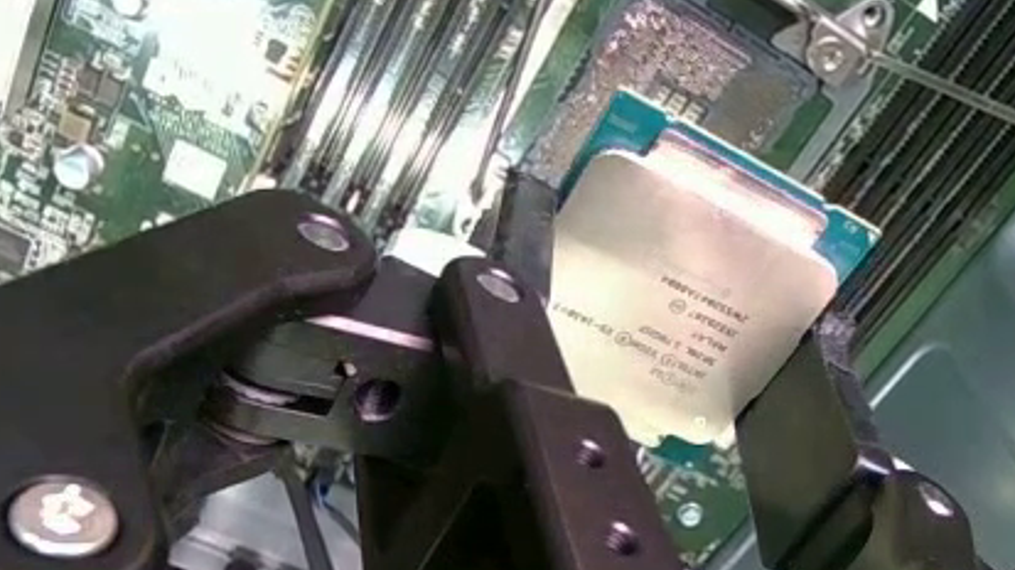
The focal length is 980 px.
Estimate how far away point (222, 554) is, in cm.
32.4
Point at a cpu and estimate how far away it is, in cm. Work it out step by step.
Position in the image: (701, 298)
Opposite edges: (558, 214), (788, 352)
Apparent span = sqrt((788 - 558)^2 + (352 - 214)^2) = 268 px
Real span ≈ 4.2 cm
Distance = focal length * real span / apparent span = 980 * 4.2 / 268 = 15.4 cm
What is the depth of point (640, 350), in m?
0.15
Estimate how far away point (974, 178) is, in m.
0.24
